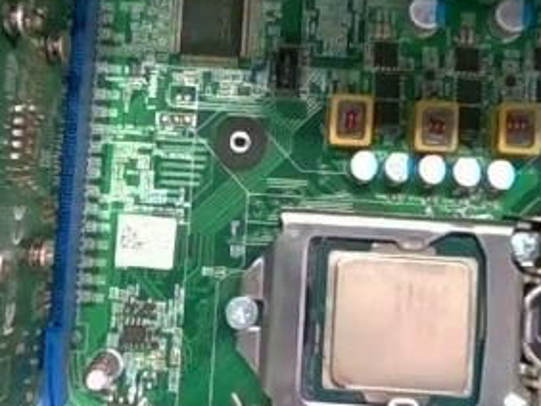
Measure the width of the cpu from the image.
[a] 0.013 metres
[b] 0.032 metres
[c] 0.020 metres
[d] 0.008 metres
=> [b]
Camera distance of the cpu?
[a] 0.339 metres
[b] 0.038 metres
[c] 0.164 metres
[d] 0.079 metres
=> [c]
